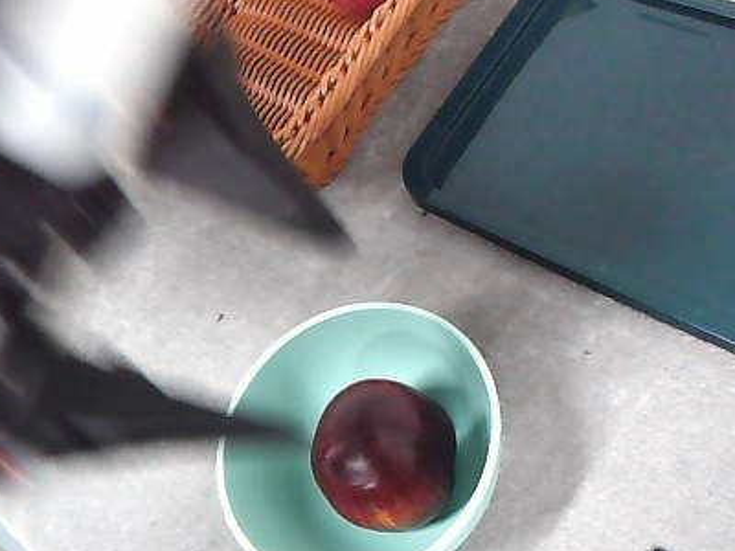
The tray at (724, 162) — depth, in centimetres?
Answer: about 38.1cm
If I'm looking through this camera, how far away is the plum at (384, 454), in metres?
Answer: about 0.306m
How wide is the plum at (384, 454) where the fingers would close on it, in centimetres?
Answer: about 5.6cm
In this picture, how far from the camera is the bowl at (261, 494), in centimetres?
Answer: about 33.5cm
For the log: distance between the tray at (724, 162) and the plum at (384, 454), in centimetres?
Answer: about 21.2cm
